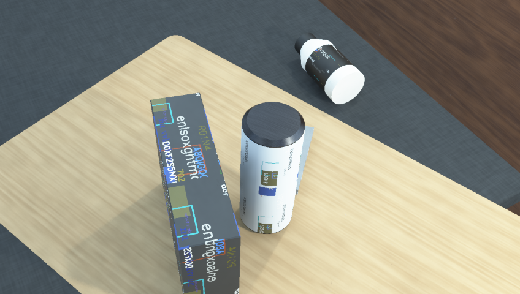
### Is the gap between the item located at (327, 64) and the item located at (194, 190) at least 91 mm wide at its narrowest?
yep

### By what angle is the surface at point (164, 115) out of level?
0°

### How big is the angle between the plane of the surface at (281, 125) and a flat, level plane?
0°

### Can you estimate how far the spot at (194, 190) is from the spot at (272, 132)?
79 mm

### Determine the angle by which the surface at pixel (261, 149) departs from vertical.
0°

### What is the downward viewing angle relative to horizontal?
48°

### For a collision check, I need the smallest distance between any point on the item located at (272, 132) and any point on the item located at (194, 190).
24 mm

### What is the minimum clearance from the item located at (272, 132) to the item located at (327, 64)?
150 mm

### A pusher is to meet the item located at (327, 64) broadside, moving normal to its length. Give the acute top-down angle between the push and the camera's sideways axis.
31°

